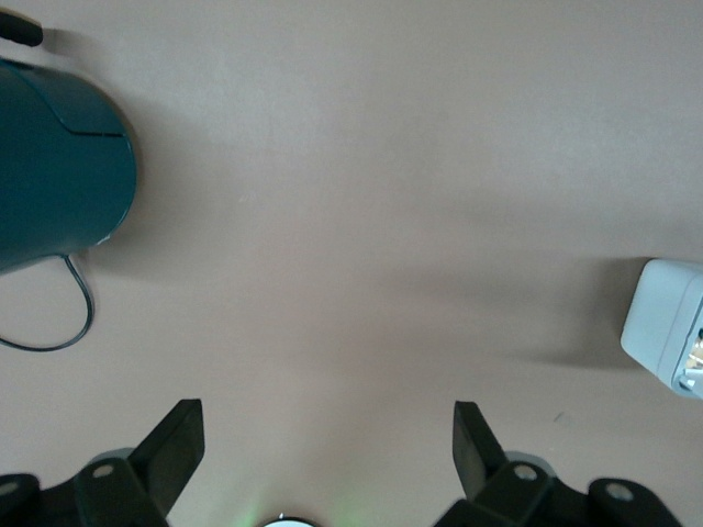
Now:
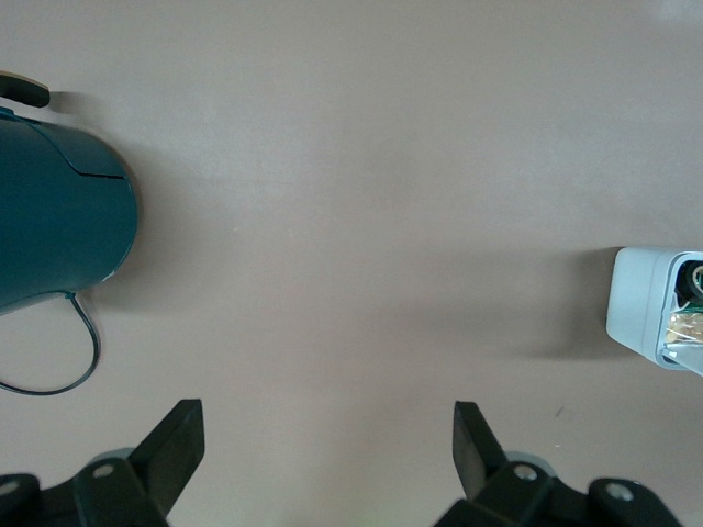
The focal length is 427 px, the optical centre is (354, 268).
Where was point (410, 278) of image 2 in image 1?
[422, 269]
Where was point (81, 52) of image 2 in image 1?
out of view
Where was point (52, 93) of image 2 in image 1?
[45, 31]
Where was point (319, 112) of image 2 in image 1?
[341, 79]
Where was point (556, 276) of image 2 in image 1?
[576, 281]
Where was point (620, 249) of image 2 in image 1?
[649, 260]
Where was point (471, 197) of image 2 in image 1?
[498, 189]
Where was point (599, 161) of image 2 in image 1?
[643, 163]
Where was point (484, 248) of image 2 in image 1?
[505, 245]
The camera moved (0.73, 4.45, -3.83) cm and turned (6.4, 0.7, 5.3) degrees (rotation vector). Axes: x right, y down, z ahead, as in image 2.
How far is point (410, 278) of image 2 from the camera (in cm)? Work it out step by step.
Same point in image 1: (422, 269)
Lens distortion: small
With the camera's turn undone = (422, 269) rotated by (-6.4, -0.7, -5.3) degrees = (419, 311)
Shift in y = 311 - 278 = 33 px
Pixels from centre = 311 - 268 = 43 px
Depth = (focal length * move down - pixels from centre * move ahead) / shift = (427 * 4.45 - 43 * (-3.83)) / 33 = (1900.15 - (-164.69)) / 33 = 2064.84 / 33 = 62.6 cm
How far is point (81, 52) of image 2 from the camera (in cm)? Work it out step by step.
Same point in image 1: out of view, so can't triangulate
Estimated depth: about 57.5 cm
